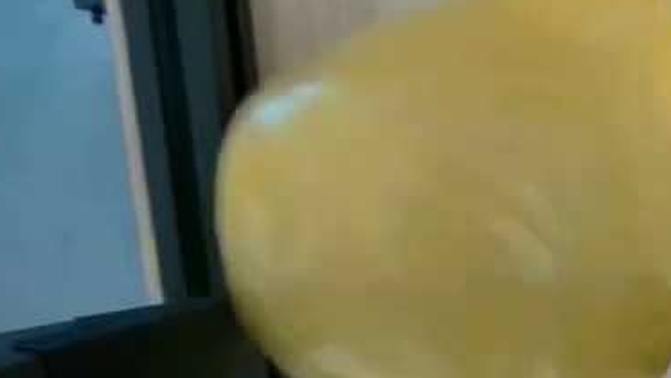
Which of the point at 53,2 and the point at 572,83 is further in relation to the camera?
the point at 53,2

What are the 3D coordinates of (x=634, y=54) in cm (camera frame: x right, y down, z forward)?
(4.9, -2.2, 9.2)

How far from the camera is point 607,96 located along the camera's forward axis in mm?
87

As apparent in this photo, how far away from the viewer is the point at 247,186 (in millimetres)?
92

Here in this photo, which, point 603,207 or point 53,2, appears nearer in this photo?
point 603,207

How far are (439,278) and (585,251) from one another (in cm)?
2.1

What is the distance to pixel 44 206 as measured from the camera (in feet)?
3.881

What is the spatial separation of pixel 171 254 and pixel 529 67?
0.288ft

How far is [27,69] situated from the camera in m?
1.146

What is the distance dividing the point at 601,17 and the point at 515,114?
26mm

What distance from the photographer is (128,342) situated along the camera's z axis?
0.073 m

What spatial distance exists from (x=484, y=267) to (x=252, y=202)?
36 mm

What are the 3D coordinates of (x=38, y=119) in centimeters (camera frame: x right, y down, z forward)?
(-53.8, -12.5, 115.5)

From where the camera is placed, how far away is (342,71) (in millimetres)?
92

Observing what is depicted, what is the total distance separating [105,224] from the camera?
1.145 m

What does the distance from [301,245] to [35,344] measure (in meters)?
0.035

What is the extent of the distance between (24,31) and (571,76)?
4.031 feet

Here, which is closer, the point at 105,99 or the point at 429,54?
the point at 429,54

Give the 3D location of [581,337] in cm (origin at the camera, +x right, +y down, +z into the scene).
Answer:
(3.5, 2.1, 7.8)

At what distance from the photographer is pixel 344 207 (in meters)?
0.085

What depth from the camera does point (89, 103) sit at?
1.114 m
